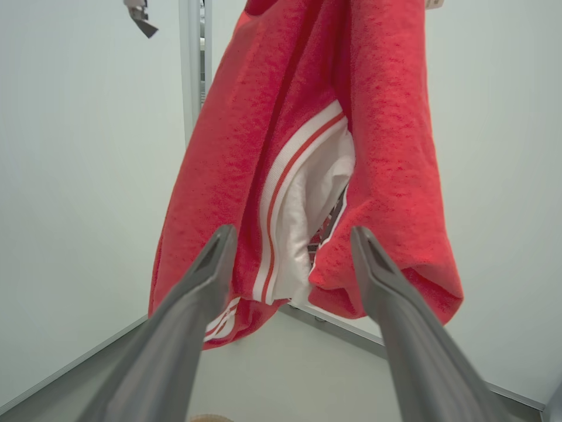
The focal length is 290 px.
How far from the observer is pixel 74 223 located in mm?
556

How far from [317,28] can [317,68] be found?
19 mm

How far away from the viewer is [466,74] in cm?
50.1

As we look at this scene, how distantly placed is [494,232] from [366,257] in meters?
0.602

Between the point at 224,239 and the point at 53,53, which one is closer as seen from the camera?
the point at 224,239

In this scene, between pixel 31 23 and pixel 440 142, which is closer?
pixel 31 23

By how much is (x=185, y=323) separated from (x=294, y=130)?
0.106m

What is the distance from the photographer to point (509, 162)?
1.673 feet

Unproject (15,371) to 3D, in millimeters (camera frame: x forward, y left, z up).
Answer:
(526, 506, -307)

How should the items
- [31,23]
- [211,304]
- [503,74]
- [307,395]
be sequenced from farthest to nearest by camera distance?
[307,395] → [503,74] → [31,23] → [211,304]

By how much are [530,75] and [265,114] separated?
0.558 m

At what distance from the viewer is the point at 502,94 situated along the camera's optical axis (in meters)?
0.485

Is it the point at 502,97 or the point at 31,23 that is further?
the point at 502,97

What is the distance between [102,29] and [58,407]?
0.764 meters

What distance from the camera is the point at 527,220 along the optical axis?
52.0cm

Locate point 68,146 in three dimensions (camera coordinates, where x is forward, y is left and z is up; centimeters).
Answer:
(51.2, 38.4, 11.6)

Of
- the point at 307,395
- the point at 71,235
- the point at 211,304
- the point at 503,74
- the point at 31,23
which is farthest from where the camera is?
the point at 307,395

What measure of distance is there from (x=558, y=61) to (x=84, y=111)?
0.810 meters

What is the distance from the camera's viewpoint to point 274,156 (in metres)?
0.149

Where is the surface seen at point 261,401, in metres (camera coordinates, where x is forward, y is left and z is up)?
(0.642, 0.044, -0.429)

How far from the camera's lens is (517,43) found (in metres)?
0.452

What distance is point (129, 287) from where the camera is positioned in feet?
2.313

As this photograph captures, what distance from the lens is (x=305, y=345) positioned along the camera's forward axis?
797mm
